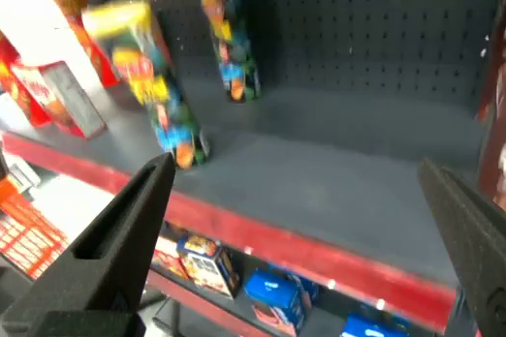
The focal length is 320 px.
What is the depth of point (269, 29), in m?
0.552
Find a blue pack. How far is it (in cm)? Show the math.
Position in the image: (362, 332)
Edges: (345, 328), (404, 332)
Apparent size = sqrt((404 - 345)**2 + (332 - 328)**2) = 59 px
True size ~ 9.3 cm
Depth = focal length * true size / apparent size = 320 * 9.3 / 59 = 50.4 cm
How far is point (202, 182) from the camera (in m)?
0.428
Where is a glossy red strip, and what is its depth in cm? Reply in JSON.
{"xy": [420, 299], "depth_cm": 28.1}
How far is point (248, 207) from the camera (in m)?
0.376
